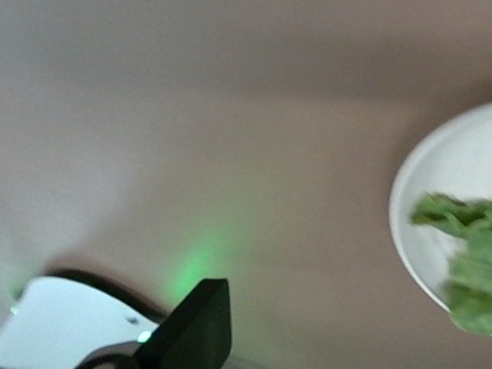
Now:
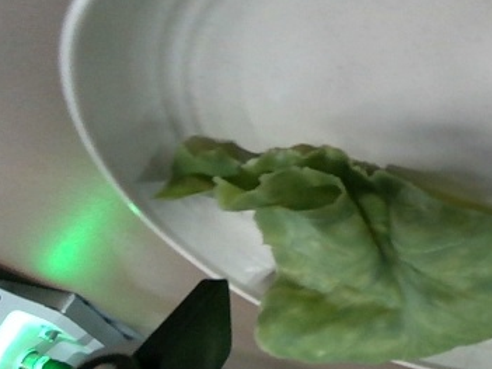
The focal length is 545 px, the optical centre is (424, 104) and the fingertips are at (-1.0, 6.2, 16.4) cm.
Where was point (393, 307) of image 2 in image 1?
out of view
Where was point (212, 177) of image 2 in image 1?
[443, 213]
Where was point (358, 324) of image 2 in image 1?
out of view
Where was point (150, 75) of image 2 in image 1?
[441, 165]
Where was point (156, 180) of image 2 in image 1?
[411, 214]
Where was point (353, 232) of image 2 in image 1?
out of view
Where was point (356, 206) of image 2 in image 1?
out of view
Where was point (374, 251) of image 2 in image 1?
out of view
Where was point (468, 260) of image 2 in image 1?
out of view
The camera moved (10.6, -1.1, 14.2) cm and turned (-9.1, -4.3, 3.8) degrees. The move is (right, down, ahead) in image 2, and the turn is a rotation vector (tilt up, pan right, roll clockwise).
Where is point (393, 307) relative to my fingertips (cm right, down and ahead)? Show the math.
In image 1: out of view, so can't triangulate
Depth ≈ 18.8 cm
Right of the camera = (x - centre x) × depth / focal length = (393 - 424) × 18.8 / 545 = -1.1 cm
Down from the camera = (y - centre y) × depth / focal length = (307 - 104) × 18.8 / 545 = 7.0 cm
From the fingertips = (right, down, depth) - fingertips = (-1.1, 7.0, 18.8) - (-1.0, 6.2, 16.4) = (-0.1, 0.8, 2.4) cm
Between the fingers? no
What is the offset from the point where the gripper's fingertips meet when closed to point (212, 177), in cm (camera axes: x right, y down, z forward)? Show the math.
In image 1: (443, 213)
Lens distortion: small
With the camera's turn undone = (443, 213) rotated by (9.1, 4.3, -3.8) degrees = (488, 123)
Disparity in x = 488 - 212 = 276 px
Pixels from centre = 488 - 424 = 64 px
Depth = (focal length × move right - pixels from centre × move ahead) / disparity = (545 × 10.6 - 64 × 14.2) / 276 = (5777 - 908.8) / 276 = 4868.2 / 276 = 17.6 cm
Right of the camera = (x - centre x) × depth / focal length = (212 - 424) × 17.6 / 545 = -6.8 cm
Down from the camera = (y - centre y) × depth / focal length = (177 - 104) × 17.6 / 545 = 2.4 cm
From the fingertips = (right, down, depth) - fingertips = (-6.8, 2.4, 17.6) - (-1.0, 6.2, 16.4) = (-5.8, -3.8, 1.2) cm
Between the fingers? no
